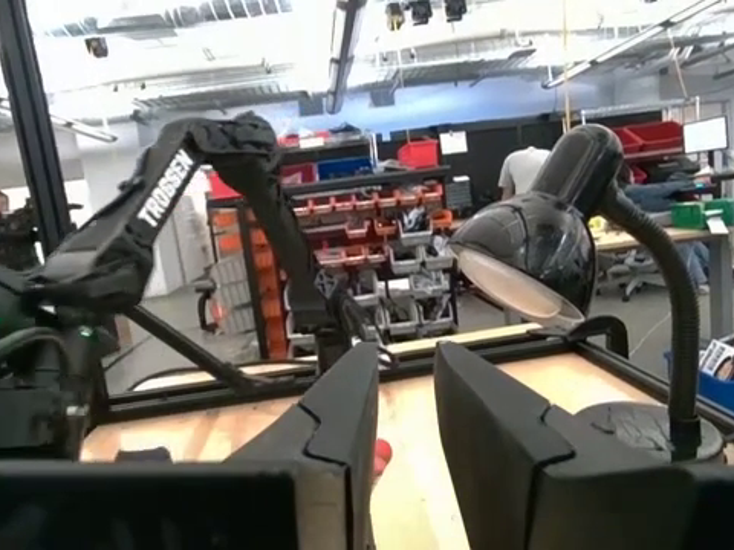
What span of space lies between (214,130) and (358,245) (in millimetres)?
1694

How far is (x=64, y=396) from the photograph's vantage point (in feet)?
1.11

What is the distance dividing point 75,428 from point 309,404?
334mm

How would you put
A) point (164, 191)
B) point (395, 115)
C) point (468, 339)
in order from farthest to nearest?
point (395, 115)
point (468, 339)
point (164, 191)

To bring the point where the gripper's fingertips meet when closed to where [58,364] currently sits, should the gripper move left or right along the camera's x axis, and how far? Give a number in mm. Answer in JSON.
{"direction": "left", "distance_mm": 235}

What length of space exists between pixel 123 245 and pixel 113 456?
331 millimetres

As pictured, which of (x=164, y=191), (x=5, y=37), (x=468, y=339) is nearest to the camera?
(x=164, y=191)

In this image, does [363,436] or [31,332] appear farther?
[31,332]

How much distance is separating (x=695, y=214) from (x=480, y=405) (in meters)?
2.71

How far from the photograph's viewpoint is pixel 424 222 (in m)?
2.20

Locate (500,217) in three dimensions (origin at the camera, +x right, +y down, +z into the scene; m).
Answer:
(0.108, -0.047, 0.404)

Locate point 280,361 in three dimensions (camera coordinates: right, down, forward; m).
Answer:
(-0.149, 0.148, 0.844)

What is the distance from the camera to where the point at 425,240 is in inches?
86.22

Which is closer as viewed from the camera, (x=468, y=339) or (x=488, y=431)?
(x=488, y=431)

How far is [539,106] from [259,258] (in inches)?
141.39

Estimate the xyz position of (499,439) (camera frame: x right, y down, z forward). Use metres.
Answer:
(0.018, 0.022, 0.067)

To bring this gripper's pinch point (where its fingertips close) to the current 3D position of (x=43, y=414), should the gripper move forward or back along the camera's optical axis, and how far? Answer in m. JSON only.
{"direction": "forward", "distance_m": 0.186}

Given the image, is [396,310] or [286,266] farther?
[396,310]

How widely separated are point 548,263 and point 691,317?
0.16 meters

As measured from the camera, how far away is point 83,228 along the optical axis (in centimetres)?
44.0

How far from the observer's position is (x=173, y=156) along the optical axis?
1.611 ft

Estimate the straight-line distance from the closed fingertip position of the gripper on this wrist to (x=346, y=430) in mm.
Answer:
44

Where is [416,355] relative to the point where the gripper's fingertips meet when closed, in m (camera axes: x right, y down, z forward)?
(0.070, 0.108, 0.674)

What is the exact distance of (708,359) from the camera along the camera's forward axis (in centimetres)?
218.3

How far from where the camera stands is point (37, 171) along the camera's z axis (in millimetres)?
642

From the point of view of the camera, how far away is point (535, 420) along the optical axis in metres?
0.07

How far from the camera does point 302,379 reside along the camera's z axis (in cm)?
74.1
